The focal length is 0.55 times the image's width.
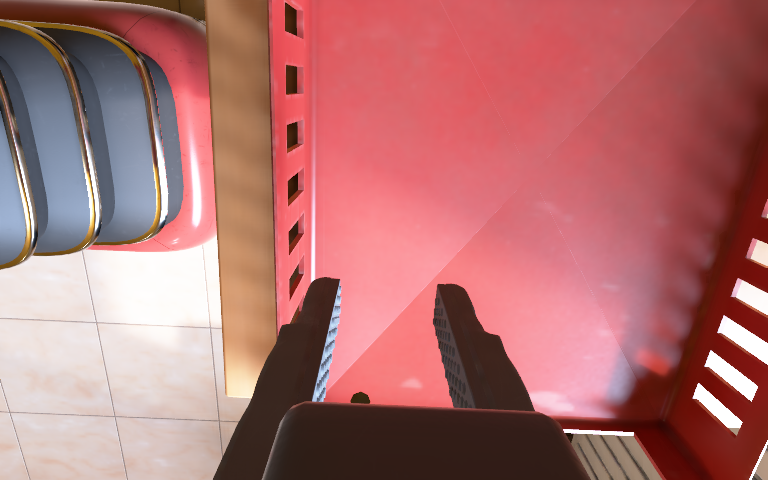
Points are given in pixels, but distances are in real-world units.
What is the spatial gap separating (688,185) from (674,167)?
14 mm

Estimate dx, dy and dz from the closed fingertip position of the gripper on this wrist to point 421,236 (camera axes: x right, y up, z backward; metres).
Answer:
(0.020, 0.026, -0.082)

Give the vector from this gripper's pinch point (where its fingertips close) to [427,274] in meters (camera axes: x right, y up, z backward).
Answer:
(0.025, 0.003, -0.090)

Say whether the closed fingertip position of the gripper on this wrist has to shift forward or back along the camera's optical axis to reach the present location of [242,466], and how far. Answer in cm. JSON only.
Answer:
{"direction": "back", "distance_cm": 9.0}

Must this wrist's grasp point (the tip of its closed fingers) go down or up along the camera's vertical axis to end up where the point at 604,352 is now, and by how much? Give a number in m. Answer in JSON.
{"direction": "down", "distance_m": 0.049}

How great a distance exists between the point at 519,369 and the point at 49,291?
4.138 ft

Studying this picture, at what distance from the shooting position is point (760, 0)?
20.8 centimetres

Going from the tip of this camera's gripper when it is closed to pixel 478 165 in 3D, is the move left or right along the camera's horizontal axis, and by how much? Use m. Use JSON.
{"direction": "right", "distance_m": 0.050}

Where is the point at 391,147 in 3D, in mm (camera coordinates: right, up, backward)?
(4, 50, -231)

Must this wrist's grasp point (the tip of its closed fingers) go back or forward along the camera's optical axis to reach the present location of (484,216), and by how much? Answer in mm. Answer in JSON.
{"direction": "forward", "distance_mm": 78}

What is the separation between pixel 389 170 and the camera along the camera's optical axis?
0.236m

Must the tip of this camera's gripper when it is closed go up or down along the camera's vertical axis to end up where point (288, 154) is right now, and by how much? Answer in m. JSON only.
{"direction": "up", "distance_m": 0.061}

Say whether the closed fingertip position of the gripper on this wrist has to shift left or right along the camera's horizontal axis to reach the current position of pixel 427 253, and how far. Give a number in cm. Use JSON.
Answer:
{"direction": "right", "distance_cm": 2.4}

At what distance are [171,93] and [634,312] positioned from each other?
740 mm

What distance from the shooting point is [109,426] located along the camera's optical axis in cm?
125.9

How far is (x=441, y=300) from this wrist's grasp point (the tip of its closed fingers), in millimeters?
24

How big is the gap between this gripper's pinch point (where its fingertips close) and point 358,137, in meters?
0.101

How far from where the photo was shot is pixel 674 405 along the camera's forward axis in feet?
0.939

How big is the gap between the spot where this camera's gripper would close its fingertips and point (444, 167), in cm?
9.8

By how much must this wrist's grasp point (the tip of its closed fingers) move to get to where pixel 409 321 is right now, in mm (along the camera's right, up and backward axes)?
(14, -27, -101)
